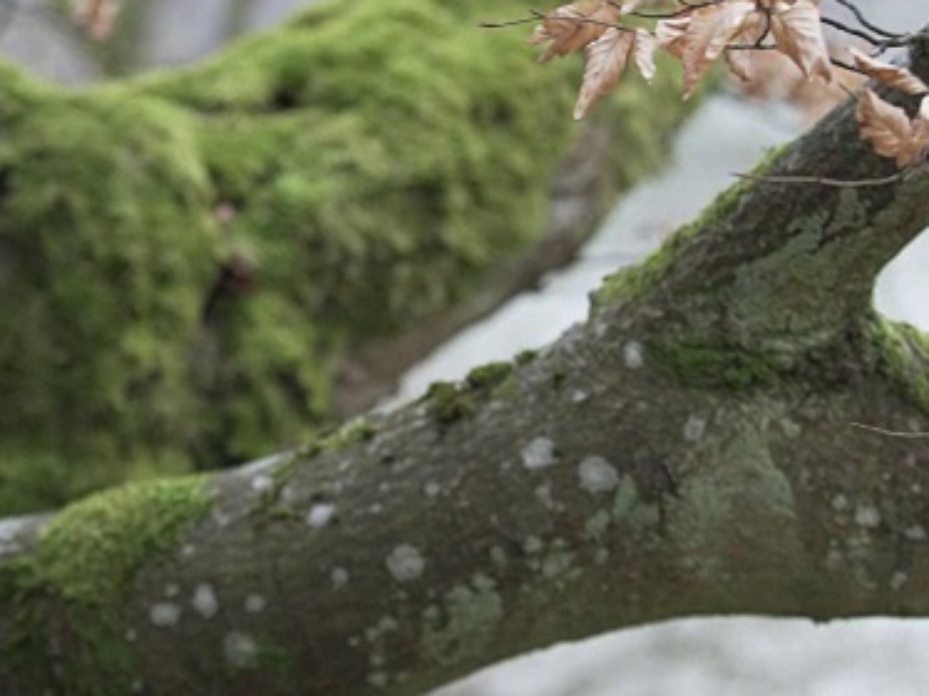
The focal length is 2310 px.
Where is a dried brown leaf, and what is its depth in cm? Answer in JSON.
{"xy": [711, 36], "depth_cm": 108.6}
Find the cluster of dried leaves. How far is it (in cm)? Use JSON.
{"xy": [793, 31], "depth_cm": 107.7}
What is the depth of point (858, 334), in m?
1.319
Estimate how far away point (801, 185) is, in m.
1.275
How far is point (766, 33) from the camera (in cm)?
111.2
